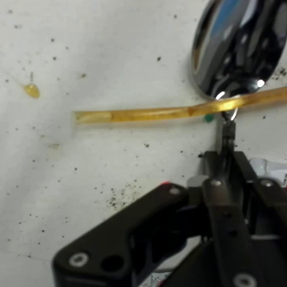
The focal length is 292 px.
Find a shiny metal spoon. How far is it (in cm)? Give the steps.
Pixel: (242, 50)
Endpoints: (191, 50), (283, 50)
Span in pixels = 283 - 191 = 92 px
Actual span ≈ 4.3 cm
Depth = focal length · actual span / span in pixels = 292 · 4.3 / 92 = 13.6 cm
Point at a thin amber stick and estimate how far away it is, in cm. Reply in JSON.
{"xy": [152, 114], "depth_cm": 14.9}
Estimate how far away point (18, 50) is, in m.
0.123
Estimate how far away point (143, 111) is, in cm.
14.7
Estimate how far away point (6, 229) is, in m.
0.167
